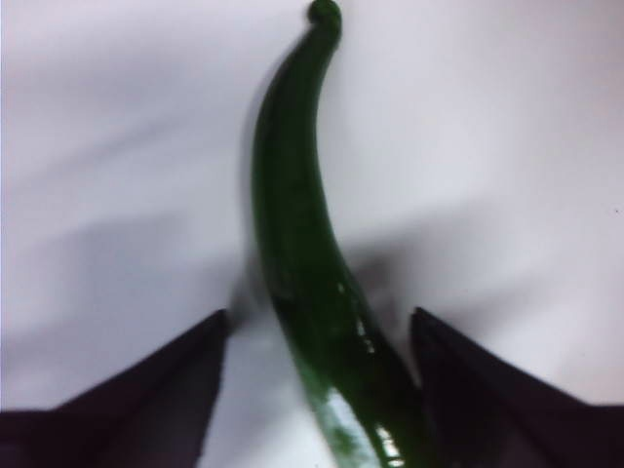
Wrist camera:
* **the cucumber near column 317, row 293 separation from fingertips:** 18 mm
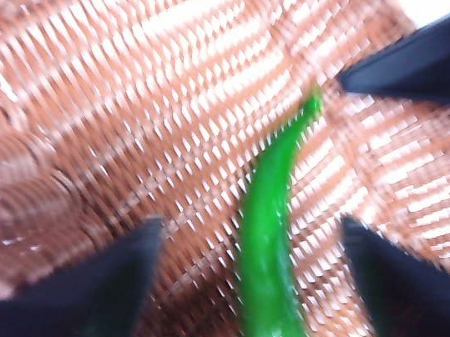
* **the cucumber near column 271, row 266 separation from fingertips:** 27 mm
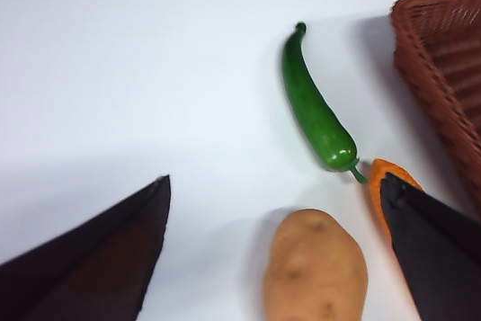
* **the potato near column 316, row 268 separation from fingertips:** 129 mm
